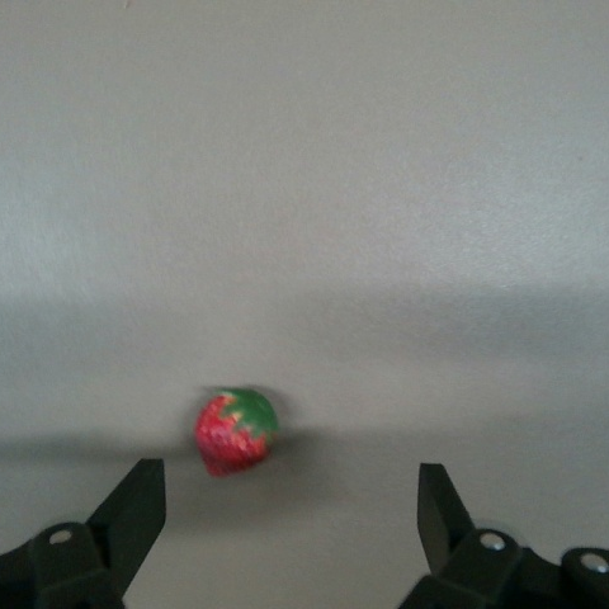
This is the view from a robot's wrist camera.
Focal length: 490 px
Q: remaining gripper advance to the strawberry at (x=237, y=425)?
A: Roughly 30 millimetres ahead of the tips.
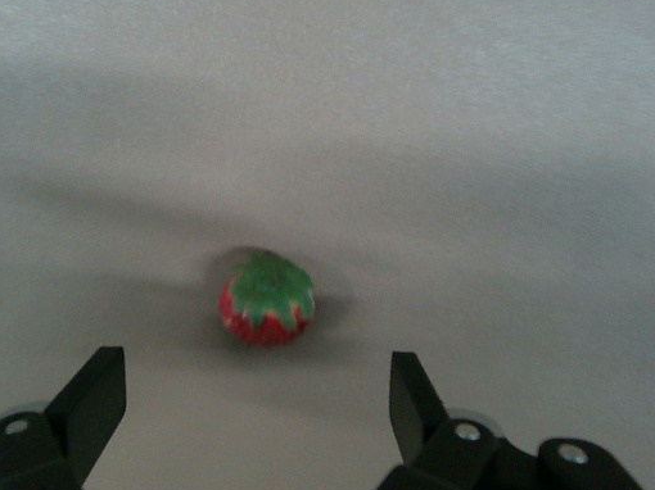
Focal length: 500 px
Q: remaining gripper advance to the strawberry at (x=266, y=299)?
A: Roughly 5 millimetres ahead of the tips.
